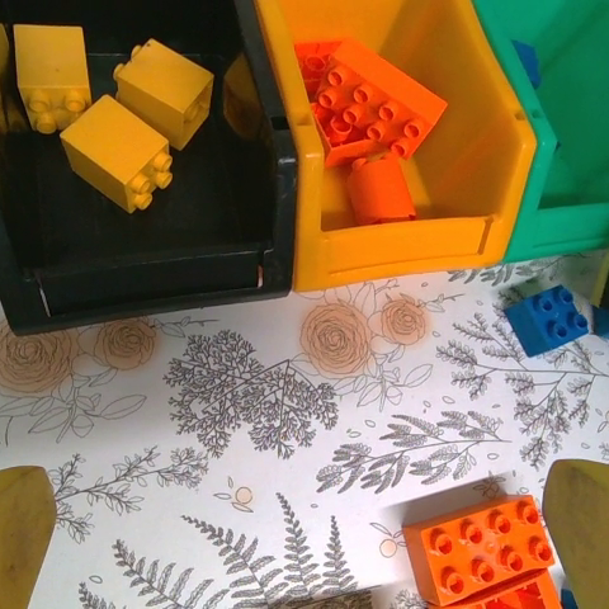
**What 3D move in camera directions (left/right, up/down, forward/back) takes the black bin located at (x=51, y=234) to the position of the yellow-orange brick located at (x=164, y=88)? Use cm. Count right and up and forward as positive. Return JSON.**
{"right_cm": 5.4, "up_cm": 7.4, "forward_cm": 0.7}

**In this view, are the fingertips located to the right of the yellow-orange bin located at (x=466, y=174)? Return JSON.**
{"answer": false}

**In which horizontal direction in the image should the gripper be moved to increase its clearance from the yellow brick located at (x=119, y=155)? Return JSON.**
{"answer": "right"}

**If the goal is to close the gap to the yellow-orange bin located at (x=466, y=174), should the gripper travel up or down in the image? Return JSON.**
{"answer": "up"}

